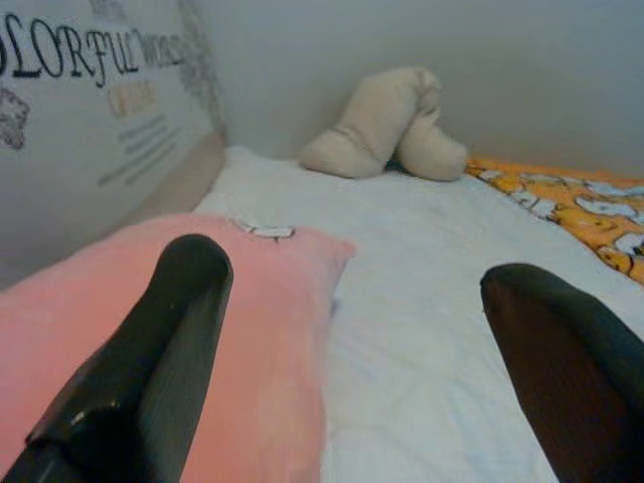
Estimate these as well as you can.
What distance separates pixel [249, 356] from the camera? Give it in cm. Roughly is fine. I'd say 25 centimetres.
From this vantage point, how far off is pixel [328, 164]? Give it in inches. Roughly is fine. That's 42 inches.
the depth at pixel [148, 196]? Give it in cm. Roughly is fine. It's roughly 65 centimetres from the lens.
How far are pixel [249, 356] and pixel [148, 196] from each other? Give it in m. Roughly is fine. It's about 0.49 metres.
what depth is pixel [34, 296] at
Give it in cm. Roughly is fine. It's 25 centimetres away.
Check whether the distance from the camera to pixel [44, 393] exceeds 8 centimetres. Yes
